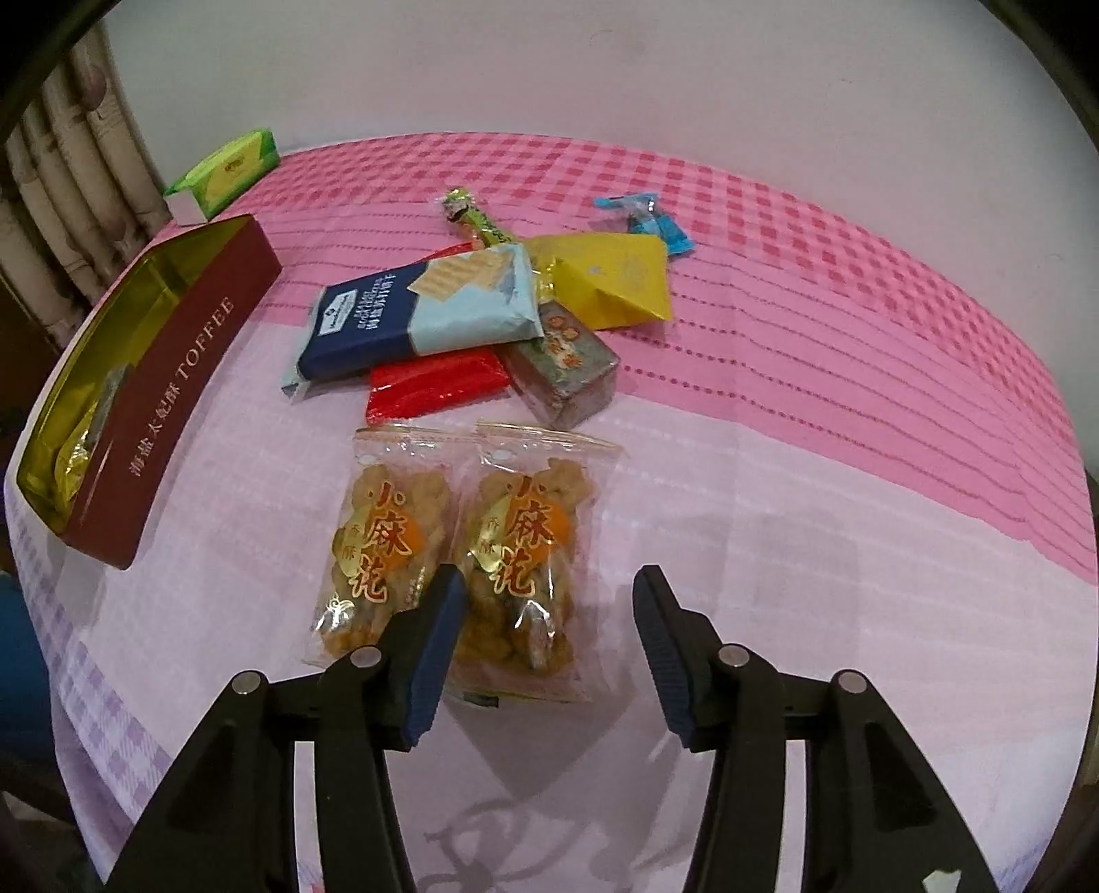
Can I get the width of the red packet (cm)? 2.4 centimeters
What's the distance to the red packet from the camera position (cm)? 16.9 centimeters
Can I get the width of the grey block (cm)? 4.0 centimeters
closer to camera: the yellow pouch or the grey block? The grey block
